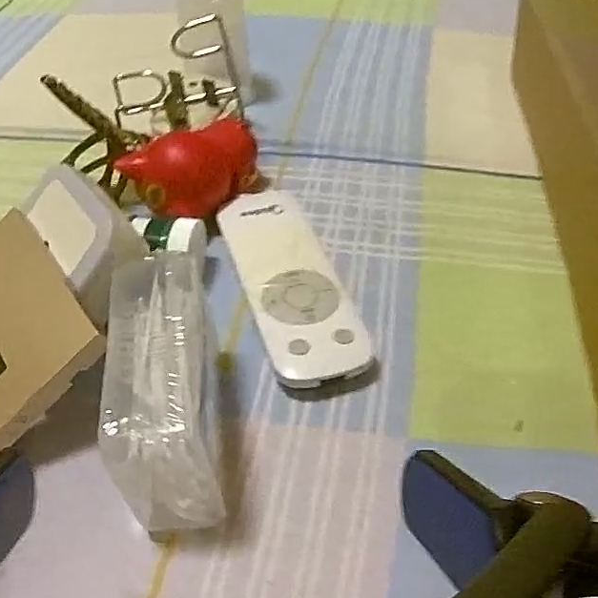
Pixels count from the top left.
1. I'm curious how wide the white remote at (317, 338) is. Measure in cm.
4.0
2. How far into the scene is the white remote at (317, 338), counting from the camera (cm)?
27.9
